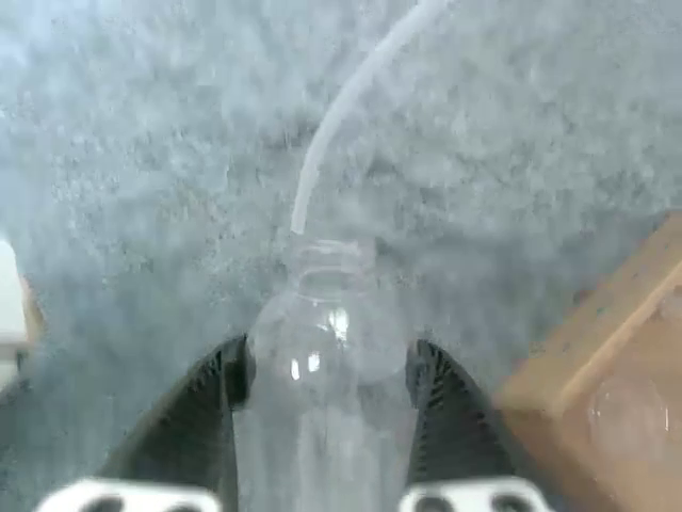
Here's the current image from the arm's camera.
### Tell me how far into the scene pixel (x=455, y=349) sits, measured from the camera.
21 centimetres

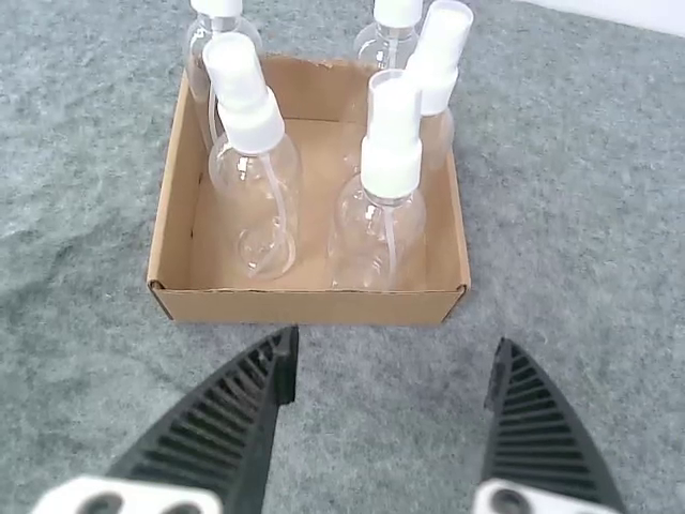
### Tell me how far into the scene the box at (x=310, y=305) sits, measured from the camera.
25 centimetres

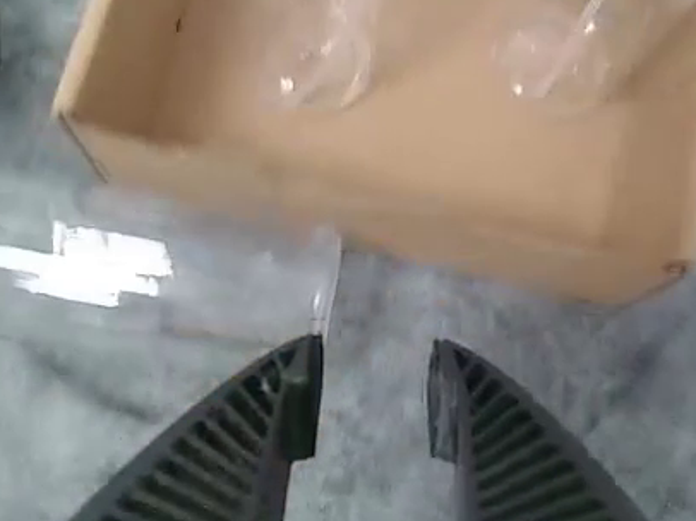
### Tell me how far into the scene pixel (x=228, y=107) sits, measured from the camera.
24 centimetres

